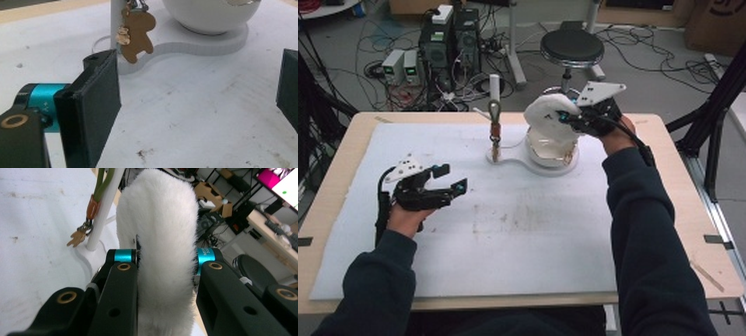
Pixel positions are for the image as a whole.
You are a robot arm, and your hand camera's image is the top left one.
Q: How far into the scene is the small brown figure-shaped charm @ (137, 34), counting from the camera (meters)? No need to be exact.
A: Close to 0.24m.
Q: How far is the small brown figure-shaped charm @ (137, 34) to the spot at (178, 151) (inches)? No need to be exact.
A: roughly 4in
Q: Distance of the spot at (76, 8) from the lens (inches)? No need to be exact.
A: That's 15in.
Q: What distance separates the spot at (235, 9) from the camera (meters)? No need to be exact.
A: The depth is 0.28m.
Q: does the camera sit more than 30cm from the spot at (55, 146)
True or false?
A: false
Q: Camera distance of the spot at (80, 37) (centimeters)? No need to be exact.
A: 31cm.
